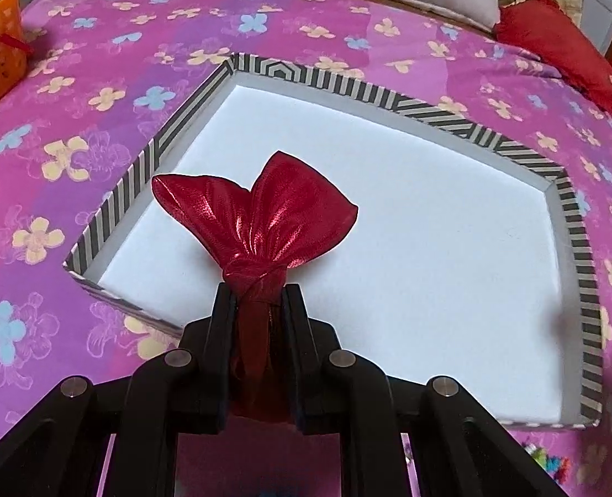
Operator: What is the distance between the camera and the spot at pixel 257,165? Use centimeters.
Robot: Maybe 23.5 cm.
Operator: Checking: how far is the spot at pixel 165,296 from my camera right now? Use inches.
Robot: Estimated at 7.0 in.
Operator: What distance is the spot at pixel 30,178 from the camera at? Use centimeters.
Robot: About 19.9 cm from the camera.
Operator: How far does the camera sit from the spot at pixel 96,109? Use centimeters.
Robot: Maybe 25.1 cm.
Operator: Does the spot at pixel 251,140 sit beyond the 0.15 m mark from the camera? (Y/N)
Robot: Y
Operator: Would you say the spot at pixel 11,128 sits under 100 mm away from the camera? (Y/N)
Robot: N
